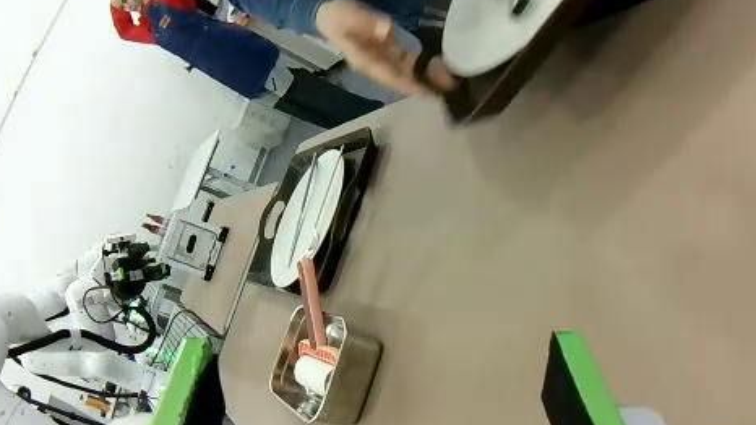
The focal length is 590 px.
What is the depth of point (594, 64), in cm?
54.1
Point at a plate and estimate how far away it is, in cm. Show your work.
Pixel: (326, 182)
Edges: (280, 286), (334, 150)
Apparent size = √((334 - 280)² + (286 - 150)²) = 146 px
Actual size ≈ 25.1 cm
Distance = focal length × actual size / apparent size = 590 × 25.1 / 146 = 101.4 cm
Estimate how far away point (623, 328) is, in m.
0.39
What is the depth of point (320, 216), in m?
0.95
